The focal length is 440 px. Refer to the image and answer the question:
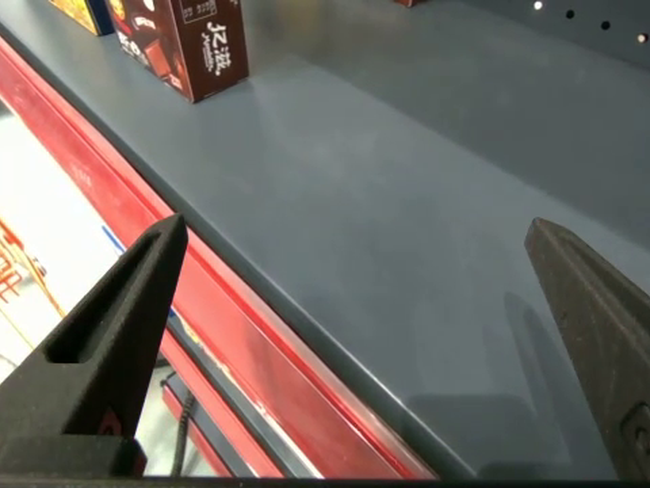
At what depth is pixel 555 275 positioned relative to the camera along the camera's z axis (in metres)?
0.109

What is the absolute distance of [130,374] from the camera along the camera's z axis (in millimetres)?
86

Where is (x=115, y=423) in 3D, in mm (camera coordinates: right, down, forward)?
(-37, 32, 79)

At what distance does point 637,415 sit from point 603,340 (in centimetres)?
1.5

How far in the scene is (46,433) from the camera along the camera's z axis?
64mm

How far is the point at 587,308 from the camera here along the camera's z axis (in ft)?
0.312

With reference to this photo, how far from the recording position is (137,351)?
9.0cm

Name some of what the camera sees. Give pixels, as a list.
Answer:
- brown box (190, 49)
- shelf (344, 122)

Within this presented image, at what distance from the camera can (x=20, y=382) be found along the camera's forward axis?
0.071 meters

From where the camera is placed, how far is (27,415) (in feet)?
0.216

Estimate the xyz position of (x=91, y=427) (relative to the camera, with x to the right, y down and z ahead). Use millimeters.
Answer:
(-37, 29, 71)

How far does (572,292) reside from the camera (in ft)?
0.333
